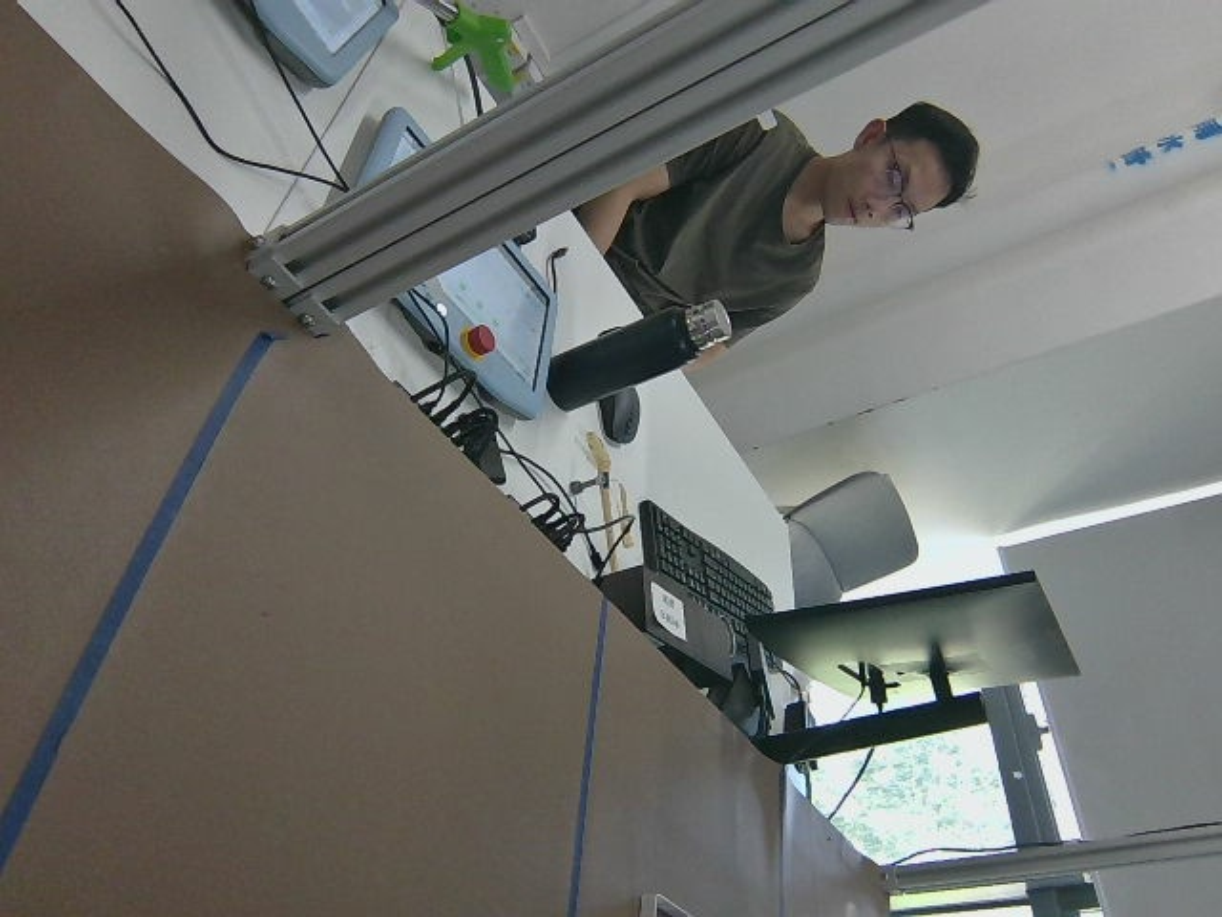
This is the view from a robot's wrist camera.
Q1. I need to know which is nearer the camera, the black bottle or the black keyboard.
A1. the black bottle

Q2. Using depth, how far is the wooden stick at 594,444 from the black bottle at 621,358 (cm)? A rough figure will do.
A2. around 13 centimeters

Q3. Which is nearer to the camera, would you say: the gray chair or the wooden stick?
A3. the wooden stick

